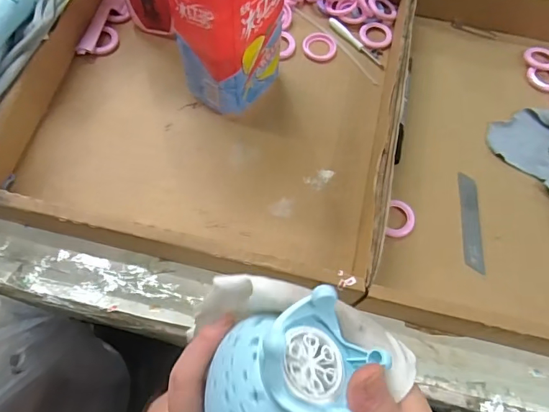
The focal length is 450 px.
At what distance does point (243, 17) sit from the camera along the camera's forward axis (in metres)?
0.355

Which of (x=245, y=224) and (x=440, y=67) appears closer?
(x=245, y=224)

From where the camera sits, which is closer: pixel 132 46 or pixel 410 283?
pixel 410 283

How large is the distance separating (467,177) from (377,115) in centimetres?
11.0

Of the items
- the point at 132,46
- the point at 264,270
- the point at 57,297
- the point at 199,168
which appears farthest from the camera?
the point at 132,46

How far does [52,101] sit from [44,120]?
23mm

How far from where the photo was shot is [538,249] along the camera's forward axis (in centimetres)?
43.1

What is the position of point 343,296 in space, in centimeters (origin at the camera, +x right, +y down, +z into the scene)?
(5.4, 7.1, 35.2)

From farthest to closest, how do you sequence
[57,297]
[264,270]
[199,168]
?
[199,168]
[57,297]
[264,270]

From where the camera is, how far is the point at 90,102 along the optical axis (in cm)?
46.8

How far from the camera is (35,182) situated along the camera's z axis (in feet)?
1.417

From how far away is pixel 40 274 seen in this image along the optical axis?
401mm

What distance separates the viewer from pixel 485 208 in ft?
1.438

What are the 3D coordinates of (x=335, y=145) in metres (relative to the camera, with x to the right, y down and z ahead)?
(0.062, -0.062, 0.461)

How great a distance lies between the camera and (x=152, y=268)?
40.9 centimetres

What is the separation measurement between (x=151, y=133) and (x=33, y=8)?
155 mm

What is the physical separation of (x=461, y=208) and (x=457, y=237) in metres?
0.030

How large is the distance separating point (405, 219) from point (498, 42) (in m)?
0.260

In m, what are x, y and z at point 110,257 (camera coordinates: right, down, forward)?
(-0.151, 0.047, 0.418)

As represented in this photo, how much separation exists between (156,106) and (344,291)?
0.272 m

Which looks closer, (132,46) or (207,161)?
(207,161)

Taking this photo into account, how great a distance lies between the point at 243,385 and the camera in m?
0.214

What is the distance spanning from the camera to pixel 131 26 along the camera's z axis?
50.6 centimetres
